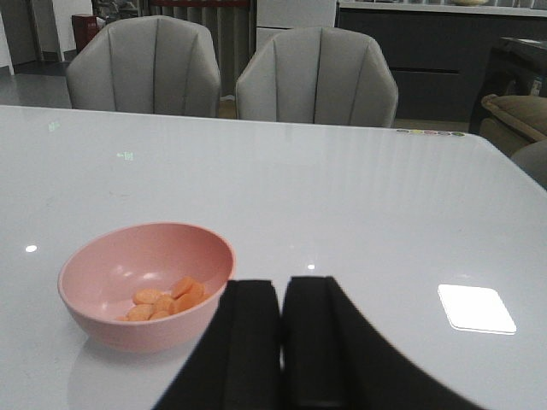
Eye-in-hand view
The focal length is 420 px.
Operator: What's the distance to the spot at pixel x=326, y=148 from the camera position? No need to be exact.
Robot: 770 mm.
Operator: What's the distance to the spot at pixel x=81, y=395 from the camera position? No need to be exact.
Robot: 293 mm.
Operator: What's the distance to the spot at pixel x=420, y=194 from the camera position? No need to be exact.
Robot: 610 mm.
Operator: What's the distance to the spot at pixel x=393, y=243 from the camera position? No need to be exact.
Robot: 488 mm.
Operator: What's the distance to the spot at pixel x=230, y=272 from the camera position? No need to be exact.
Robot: 343 mm.
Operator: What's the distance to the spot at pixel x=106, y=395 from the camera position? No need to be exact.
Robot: 294 mm.
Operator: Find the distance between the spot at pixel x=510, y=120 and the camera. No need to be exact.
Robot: 1452 mm.
